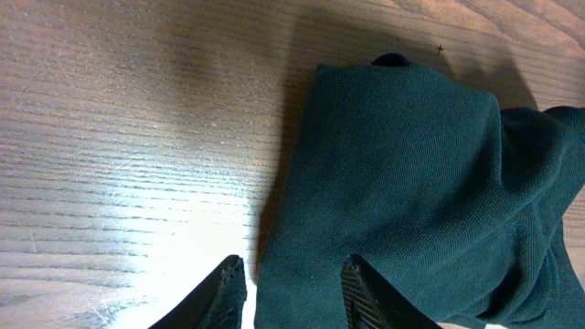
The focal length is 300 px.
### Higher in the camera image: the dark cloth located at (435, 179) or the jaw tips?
The dark cloth located at (435, 179)

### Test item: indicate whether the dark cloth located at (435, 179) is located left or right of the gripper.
Right

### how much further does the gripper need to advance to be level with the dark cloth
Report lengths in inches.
Around 2.1 in

